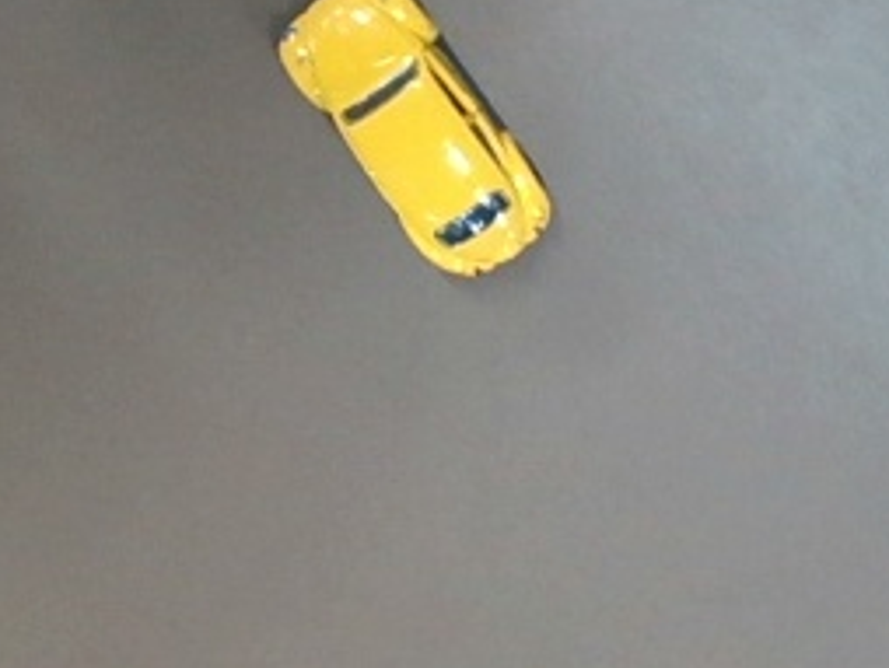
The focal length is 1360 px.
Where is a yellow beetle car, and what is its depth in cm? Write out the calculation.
Pixel: (369, 57)
Opposite edges: (361, 167), (474, 84)
Span in pixels = √((474 - 361)² + (167 - 84)²) = 140 px
Physical span ≈ 4.3 cm
Depth = focal length · physical span / span in pixels = 1360 · 4.3 / 140 = 41.8 cm
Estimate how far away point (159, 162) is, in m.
0.462
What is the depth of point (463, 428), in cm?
46.9
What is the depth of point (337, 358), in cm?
46.9
